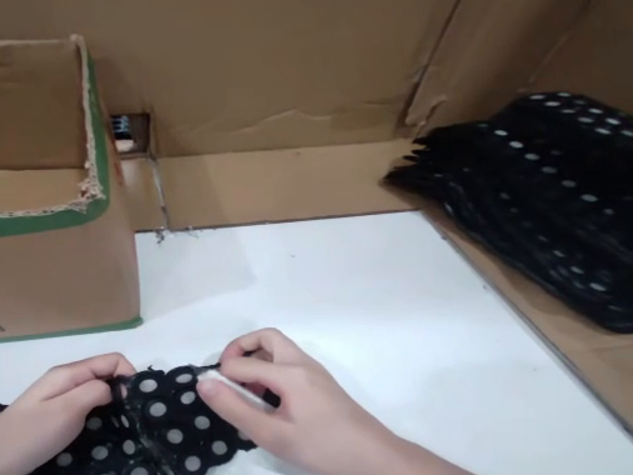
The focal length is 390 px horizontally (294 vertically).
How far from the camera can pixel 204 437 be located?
0.210m

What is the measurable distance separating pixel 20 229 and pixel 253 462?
0.743ft

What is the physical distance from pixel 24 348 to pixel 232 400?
0.627 ft

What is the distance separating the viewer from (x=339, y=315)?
34.1 cm

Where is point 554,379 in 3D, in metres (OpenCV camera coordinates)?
(0.168, 0.138, 0.321)

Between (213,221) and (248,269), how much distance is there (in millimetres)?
91

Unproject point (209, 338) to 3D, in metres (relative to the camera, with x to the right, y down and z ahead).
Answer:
(-0.080, 0.103, 0.290)

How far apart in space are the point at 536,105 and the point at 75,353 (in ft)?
1.589

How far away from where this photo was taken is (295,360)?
22.1 centimetres

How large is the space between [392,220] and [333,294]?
15.4 centimetres

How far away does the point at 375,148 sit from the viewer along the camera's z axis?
59.1cm

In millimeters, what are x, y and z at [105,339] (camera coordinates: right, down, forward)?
(-162, 103, 270)

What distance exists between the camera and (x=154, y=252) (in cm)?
37.0

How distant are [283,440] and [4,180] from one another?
17.63 inches

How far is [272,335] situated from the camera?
0.761 ft

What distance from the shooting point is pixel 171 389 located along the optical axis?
21.5 cm

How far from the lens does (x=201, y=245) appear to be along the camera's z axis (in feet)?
1.274

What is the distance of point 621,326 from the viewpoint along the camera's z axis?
1.186ft
